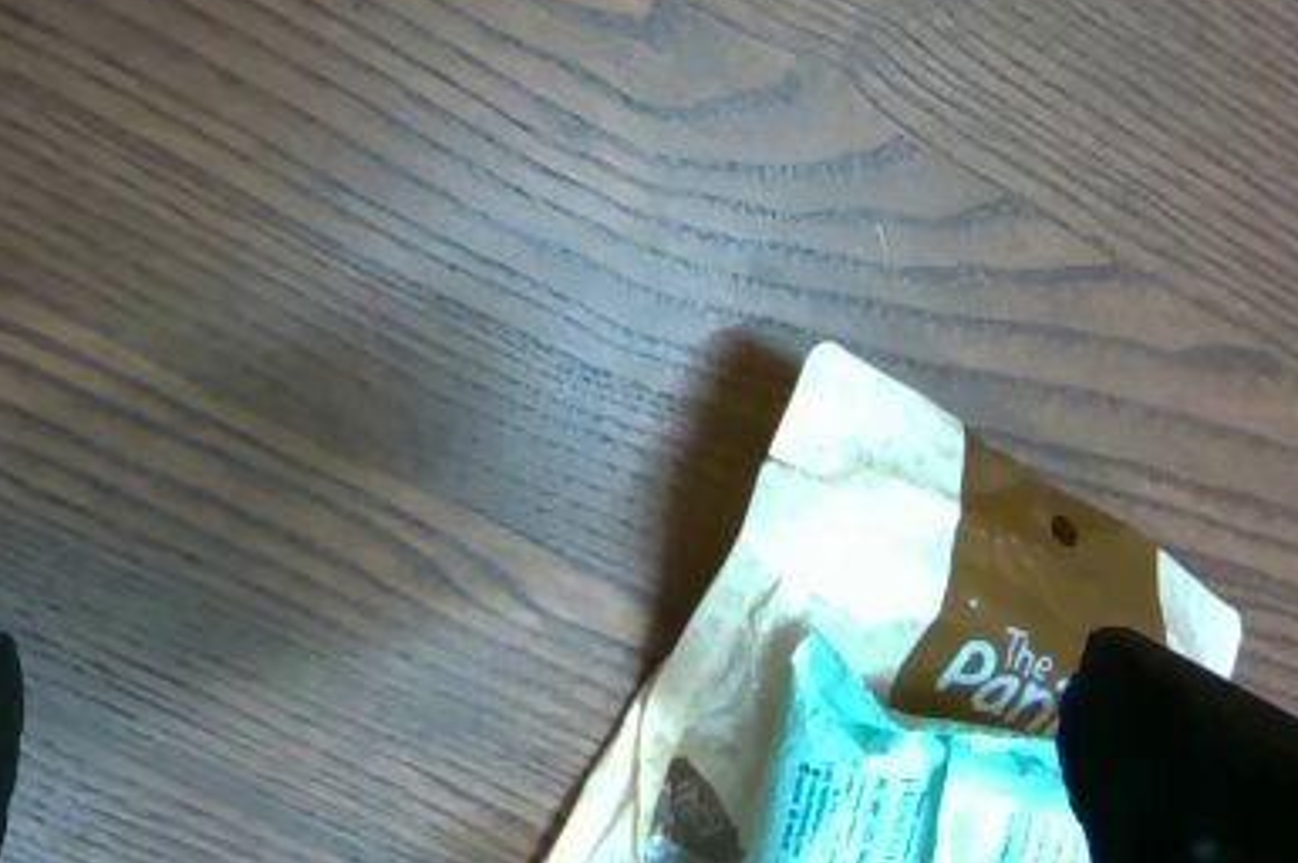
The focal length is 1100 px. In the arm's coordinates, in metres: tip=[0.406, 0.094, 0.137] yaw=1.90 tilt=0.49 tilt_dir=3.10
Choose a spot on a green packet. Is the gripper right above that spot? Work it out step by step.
Green packet: at (911, 807)
Going straight down, the gripper lands at: (397, 438)
Error right in the picture ≈ 0.088 m
Error up in the picture ≈ -0.060 m
Picture right, in the arm's axes = (cos(yaw), sin(yaw)) = (cos(1.90), sin(1.90)) = (-0.323, 0.946)
Picture up, in the arm's axes = (-sin(yaw), cos(yaw)) = (-0.946, -0.323)
Move = error right × picture right + error up × picture up = 0.088 × (-0.323, 0.946) + (-0.060) × (-0.946, -0.323) = (0.028, 0.103) m
Target = tip + move = (0.406, 0.094) + (0.028, 0.103) = (0.434, 0.197) m
Length of the move = √(0.028² + 0.103²) = 0.107 m
Lined up (within 0.02 m)? 0.107 ≥ 0.02, so no
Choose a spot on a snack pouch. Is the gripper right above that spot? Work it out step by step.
Snack pouch: at (911, 554)
Going straight down, the gripper lands at: (397, 438)
Error right in the picture ≈ 0.099 m
Error up in the picture ≈ -0.019 m
Picture right, in the arm's axes = (cos(yaw), sin(yaw)) = (cos(1.90), sin(1.90)) = (-0.323, 0.946)
Picture up, in the arm's axes = (-sin(yaw), cos(yaw)) = (-0.946, -0.323)
Move = error right × picture right + error up × picture up = 0.099 × (-0.323, 0.946) + (-0.019) × (-0.946, -0.323) = (-0.014, 0.100) m
Target = tip + move = (0.406, 0.094) + (-0.014, 0.100) = (0.392, 0.194) m
Length of the move = √((-0.014)² + 0.100²) = 0.101 m
Lined up (within 0.02 m)? 0.101 ≥ 0.02, so no
